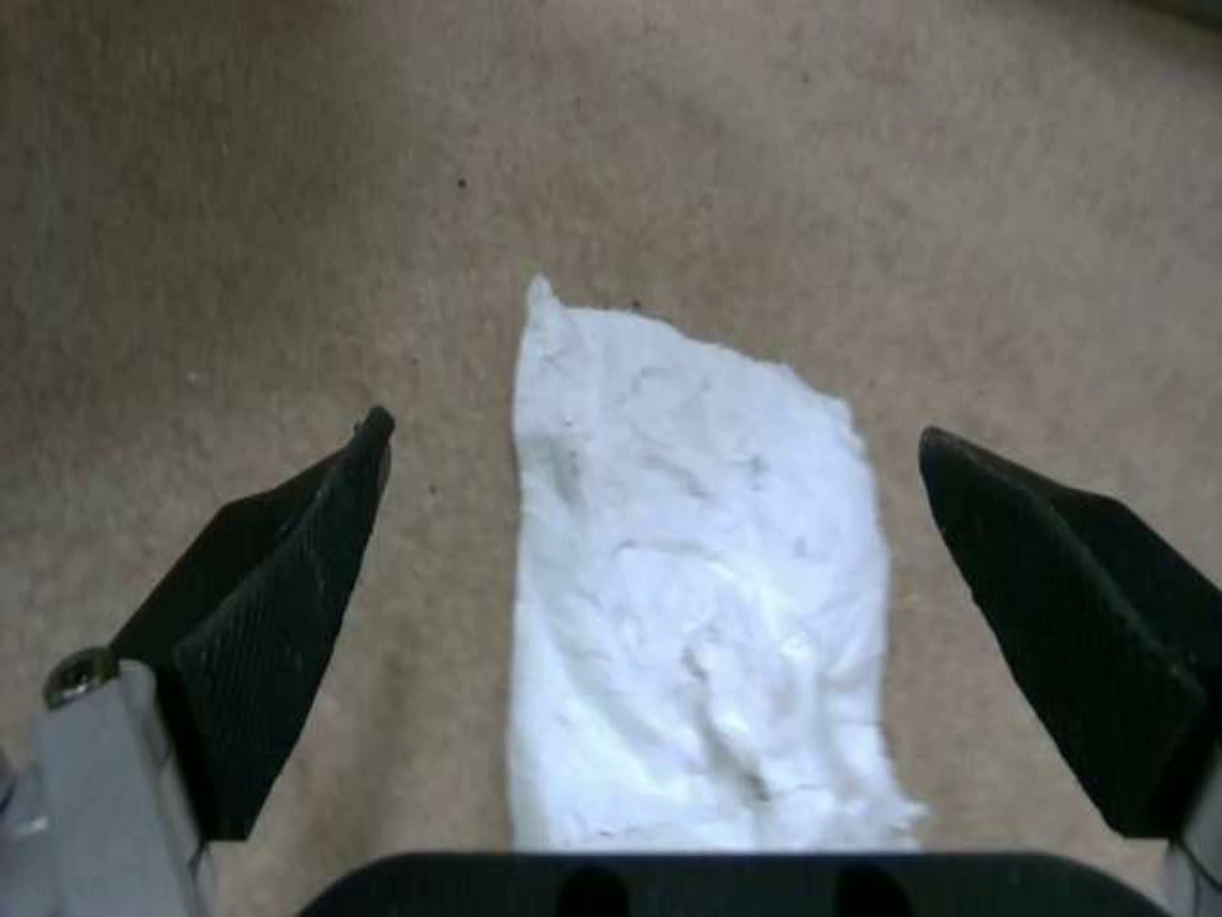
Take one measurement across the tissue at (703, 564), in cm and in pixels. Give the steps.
Real size: about 11.6 cm
Endpoints: (516, 564), (890, 564)
Size in pixels = 890 - 516 = 374 px
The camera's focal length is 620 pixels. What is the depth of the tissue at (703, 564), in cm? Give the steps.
Depth = focal length * real size / size in pixels = 620 * 11.6 / 374 = 19.2 cm
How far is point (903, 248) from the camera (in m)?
0.280
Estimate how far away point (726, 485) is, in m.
0.195
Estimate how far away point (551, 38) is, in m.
0.287
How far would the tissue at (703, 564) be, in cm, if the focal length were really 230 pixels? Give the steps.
Depth = focal length * real size / size in pixels = 230 * 11.6 / 374 = 7.1 cm
